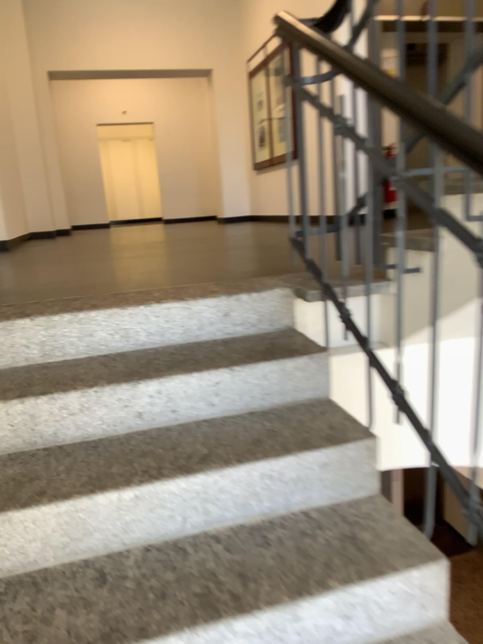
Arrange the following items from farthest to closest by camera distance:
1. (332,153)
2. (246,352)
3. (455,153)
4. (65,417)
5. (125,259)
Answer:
(125,259) → (332,153) → (246,352) → (65,417) → (455,153)

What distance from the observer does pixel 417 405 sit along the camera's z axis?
180 centimetres

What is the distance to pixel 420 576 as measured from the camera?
45.6 inches

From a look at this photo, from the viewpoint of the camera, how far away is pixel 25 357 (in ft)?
5.64

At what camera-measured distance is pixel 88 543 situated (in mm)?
1267

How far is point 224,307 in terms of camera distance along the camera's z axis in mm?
1871

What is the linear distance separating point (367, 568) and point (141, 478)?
0.56 m

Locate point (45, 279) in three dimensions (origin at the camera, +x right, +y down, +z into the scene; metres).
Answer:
(-0.92, -0.17, 2.50)

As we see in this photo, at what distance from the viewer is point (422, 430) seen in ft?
4.28

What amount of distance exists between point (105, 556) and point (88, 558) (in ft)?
0.14

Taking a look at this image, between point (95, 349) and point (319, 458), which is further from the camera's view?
point (95, 349)

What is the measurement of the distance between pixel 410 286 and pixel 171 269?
119cm

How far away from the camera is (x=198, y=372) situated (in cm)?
157

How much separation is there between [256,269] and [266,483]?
4.16 ft

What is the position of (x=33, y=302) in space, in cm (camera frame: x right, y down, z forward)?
(-76, -5, 195)

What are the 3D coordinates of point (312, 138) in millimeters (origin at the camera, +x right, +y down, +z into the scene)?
(254, -627, 1890)

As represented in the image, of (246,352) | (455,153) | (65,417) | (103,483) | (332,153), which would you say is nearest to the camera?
(455,153)

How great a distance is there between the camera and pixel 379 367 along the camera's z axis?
4.75ft

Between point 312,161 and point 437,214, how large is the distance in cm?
76

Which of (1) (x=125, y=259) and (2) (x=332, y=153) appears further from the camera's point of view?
(1) (x=125, y=259)

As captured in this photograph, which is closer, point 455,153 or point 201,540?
point 455,153

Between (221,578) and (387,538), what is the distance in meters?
0.41

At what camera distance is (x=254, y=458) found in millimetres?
1367
